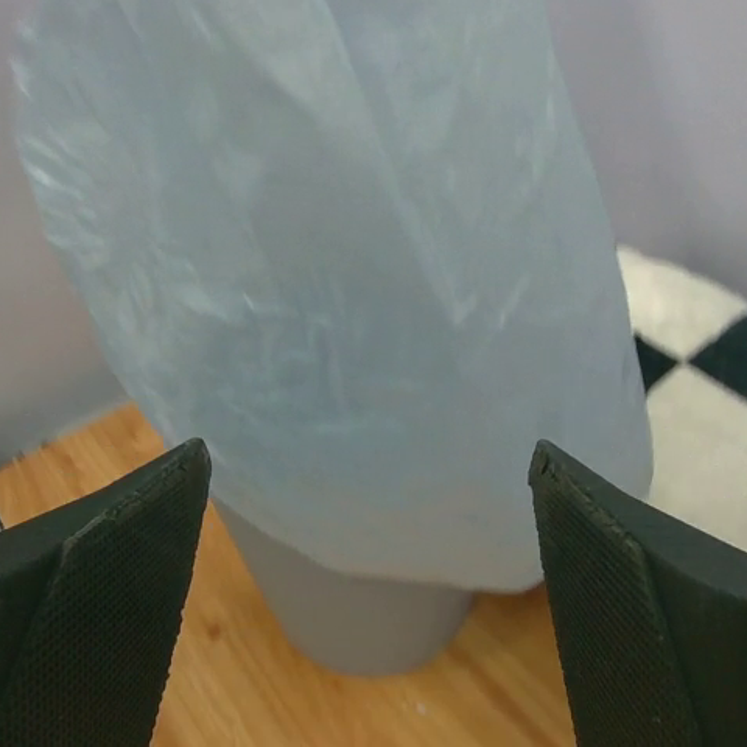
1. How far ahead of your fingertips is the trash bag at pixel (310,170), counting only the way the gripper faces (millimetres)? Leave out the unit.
104
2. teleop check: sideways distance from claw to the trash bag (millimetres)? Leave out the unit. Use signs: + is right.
-21
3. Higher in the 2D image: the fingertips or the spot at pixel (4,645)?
the fingertips
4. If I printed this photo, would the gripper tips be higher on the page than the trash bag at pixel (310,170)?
no
